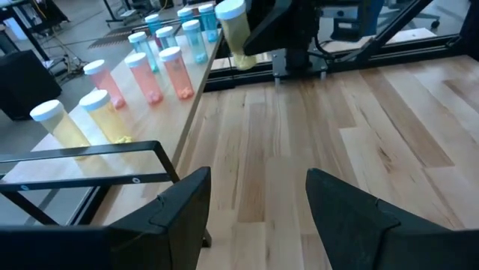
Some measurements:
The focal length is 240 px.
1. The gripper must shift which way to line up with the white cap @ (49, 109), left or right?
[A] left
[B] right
A
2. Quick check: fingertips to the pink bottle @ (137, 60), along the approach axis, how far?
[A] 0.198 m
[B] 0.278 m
A
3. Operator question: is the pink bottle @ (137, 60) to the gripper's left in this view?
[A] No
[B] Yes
B
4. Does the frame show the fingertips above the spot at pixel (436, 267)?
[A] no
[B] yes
B
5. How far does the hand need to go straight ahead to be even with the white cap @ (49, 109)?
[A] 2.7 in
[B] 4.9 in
B
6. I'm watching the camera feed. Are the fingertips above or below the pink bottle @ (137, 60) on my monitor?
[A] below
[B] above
A
